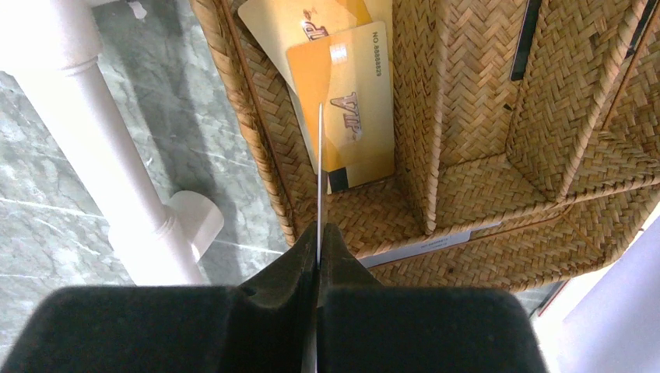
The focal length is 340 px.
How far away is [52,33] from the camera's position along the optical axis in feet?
0.343

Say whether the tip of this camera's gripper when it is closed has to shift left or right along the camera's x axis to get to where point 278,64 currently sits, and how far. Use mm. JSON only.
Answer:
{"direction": "left", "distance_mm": 24}

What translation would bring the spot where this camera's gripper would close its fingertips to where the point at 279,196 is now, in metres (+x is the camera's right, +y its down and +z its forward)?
(-0.022, -0.013, 0.016)

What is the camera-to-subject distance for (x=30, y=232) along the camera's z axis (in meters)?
0.220

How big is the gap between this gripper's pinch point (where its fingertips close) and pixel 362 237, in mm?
67

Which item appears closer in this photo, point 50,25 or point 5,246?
point 50,25

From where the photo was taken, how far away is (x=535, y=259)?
0.293 m

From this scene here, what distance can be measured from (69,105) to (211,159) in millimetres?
94

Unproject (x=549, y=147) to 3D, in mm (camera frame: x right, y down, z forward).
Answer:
(130, -23, 204)

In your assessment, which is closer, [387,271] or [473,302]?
[473,302]

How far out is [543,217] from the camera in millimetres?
317

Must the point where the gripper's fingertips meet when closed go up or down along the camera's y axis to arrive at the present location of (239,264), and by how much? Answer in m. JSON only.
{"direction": "down", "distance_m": 0.048}

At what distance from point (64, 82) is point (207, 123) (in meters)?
0.083

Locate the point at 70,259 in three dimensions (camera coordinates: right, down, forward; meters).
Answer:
(-0.192, 0.054, 0.241)

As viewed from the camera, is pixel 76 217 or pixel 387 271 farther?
pixel 387 271

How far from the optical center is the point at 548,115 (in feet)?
0.654

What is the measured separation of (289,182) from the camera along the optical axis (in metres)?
0.231

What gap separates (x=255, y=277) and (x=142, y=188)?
0.102m

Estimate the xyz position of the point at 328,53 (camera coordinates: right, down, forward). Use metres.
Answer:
(-0.004, -0.069, 0.175)

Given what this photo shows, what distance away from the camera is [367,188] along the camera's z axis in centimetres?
24.3

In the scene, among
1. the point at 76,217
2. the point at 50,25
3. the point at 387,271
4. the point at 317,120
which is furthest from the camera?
the point at 387,271

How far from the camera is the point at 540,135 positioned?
0.209 meters

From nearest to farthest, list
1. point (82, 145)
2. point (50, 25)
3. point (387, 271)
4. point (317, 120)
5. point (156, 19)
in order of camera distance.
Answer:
point (50, 25) → point (82, 145) → point (156, 19) → point (317, 120) → point (387, 271)

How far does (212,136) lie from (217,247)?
101mm

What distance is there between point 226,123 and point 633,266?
0.433 meters

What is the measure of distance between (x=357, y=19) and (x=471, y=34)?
0.229 feet

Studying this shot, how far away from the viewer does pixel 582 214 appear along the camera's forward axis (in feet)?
0.983
